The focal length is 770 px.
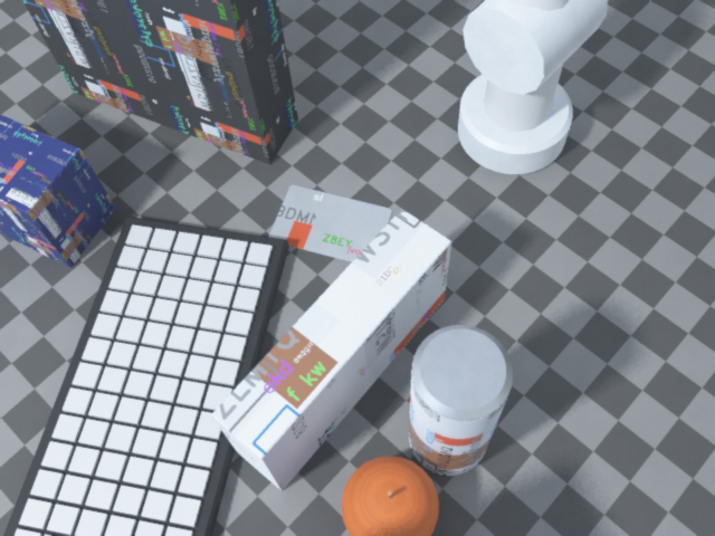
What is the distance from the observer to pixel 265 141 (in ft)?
1.981

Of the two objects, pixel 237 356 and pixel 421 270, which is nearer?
pixel 421 270

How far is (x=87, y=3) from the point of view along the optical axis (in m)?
0.549

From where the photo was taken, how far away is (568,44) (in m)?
0.507

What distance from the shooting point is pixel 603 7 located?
519mm

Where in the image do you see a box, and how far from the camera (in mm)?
(336, 350), 458 mm

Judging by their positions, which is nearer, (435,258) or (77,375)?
(435,258)

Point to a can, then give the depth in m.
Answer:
(457, 398), 0.394 m

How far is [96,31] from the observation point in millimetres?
575

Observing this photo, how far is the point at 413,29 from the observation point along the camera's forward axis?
27.35 inches

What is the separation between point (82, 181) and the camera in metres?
0.563

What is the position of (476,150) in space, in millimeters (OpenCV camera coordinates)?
(94, -93, 607)

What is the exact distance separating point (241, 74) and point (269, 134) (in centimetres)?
7.6

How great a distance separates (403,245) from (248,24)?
180 mm

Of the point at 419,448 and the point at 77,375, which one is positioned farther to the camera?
the point at 77,375

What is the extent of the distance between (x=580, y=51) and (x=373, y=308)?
0.350 meters

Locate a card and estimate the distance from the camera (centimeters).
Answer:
(329, 222), 60.2 centimeters

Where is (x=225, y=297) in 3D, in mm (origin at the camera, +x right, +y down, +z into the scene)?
(-96, 22, 557)

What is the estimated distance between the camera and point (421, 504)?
451mm

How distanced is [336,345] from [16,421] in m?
0.248
